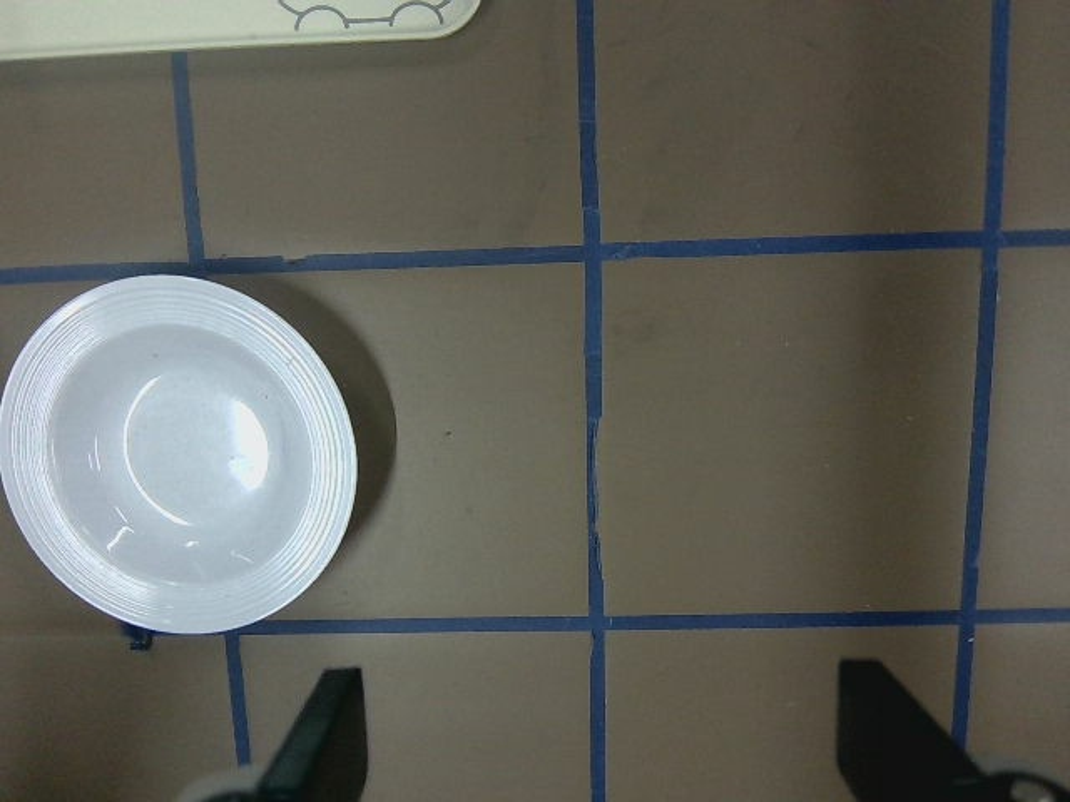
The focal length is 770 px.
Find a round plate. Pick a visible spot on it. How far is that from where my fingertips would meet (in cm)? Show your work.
Where the fingertips would meet: at (597, 686), depth: about 16.0 cm
Round plate: at (179, 451), depth: about 49.2 cm
Forward = object depth - fingertip depth = 49.2 - 16.0 = 33.2 cm
Right of the fingertips: about -24.4 cm
Down from the fingertips: about -2.4 cm
Distance = sqrt(forward^2 + right^2 + down^2) = sqrt(33.2^2 + (-24.4)^2 + (-2.4)^2) = 41.3 cm
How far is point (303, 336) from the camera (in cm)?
48.6
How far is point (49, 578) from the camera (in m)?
0.516
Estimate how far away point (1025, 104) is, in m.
0.448
